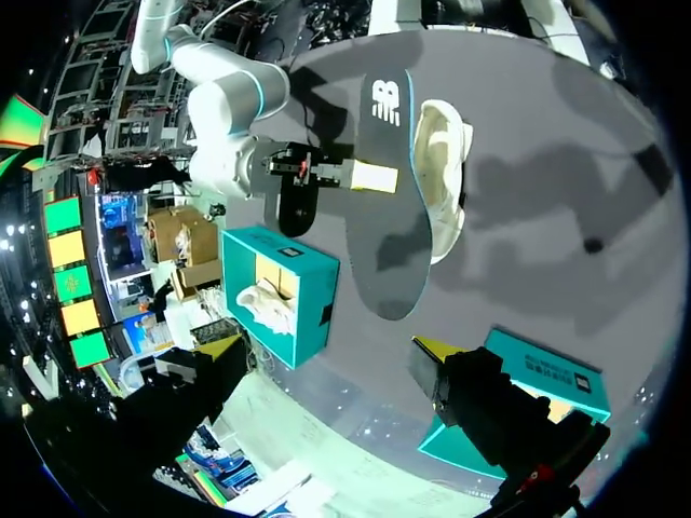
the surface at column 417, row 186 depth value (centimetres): 18.2
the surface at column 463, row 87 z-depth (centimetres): 30.1
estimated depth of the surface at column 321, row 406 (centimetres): 199.3
